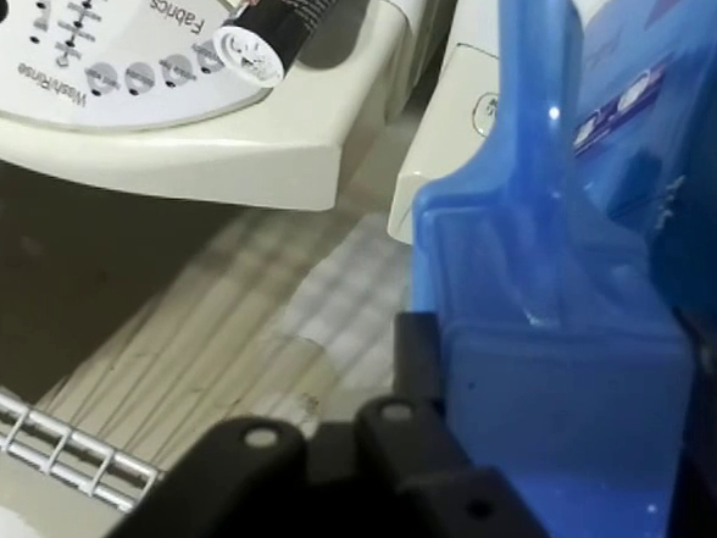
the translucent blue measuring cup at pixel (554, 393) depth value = 6.3 in.
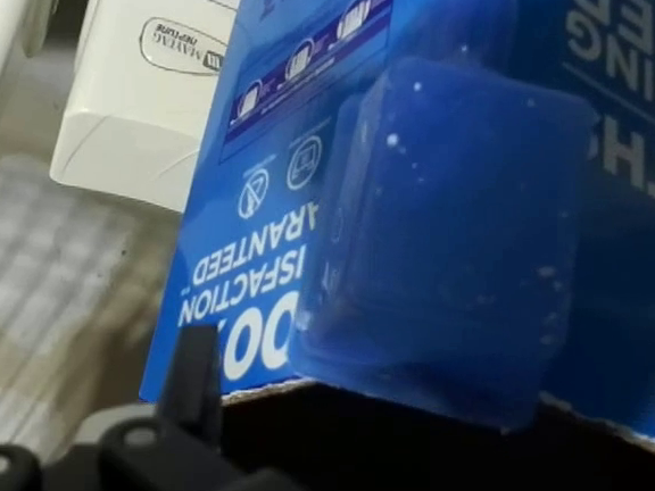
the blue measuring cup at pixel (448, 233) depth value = 6.7 in.
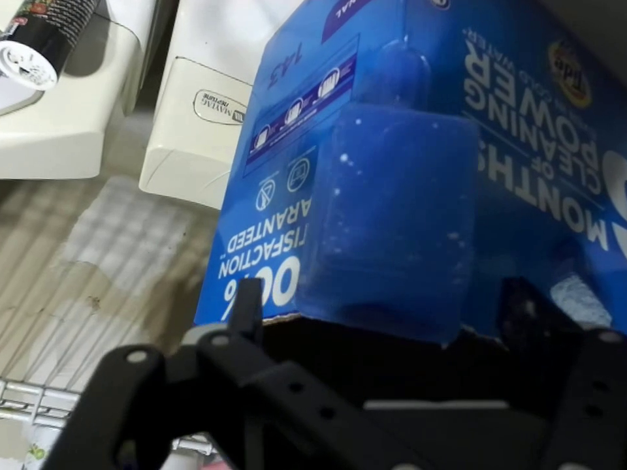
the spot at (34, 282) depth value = 24.5 in.
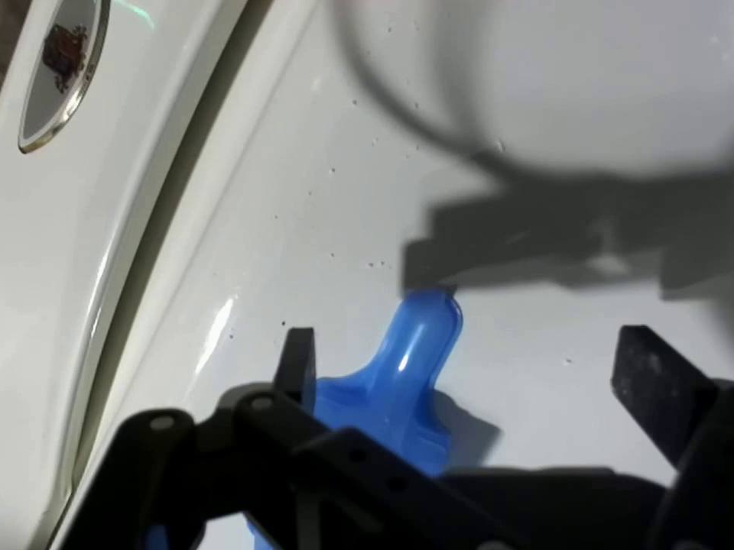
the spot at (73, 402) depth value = 9.5 in.
